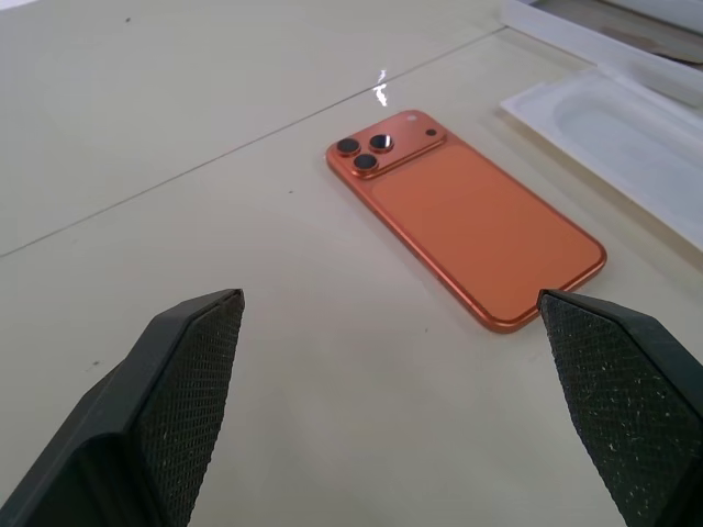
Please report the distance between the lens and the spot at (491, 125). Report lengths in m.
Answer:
Approximately 0.284 meters
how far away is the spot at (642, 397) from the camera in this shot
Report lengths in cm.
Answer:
Approximately 6.7 centimeters
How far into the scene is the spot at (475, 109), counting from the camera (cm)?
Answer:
Approximately 29.6 centimeters
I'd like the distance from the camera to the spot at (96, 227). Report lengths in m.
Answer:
Approximately 0.260 meters
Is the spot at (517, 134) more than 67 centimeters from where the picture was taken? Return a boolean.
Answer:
False
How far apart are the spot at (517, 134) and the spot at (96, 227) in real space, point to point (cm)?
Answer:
Approximately 26.8 centimeters
